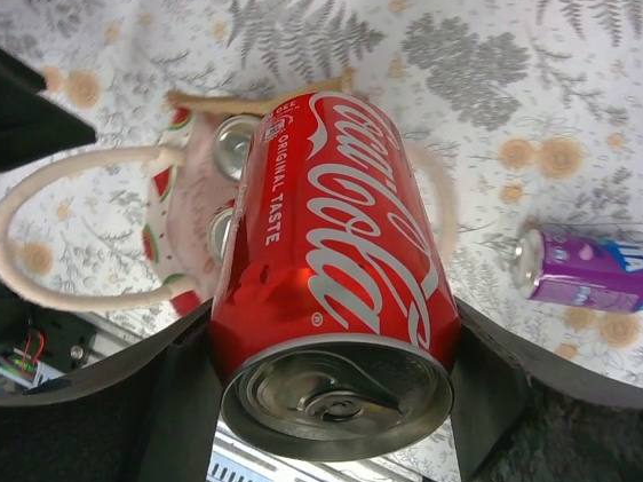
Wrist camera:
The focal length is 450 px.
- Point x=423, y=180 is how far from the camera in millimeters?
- 444 millimeters
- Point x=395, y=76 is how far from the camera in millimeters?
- 432 millimeters
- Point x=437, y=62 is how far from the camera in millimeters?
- 423 millimeters
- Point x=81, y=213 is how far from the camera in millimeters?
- 510 millimeters
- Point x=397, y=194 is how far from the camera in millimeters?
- 124 millimeters
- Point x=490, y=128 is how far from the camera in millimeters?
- 426 millimeters
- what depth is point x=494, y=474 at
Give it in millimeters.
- 87 millimeters
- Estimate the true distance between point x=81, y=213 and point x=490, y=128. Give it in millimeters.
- 448 millimeters
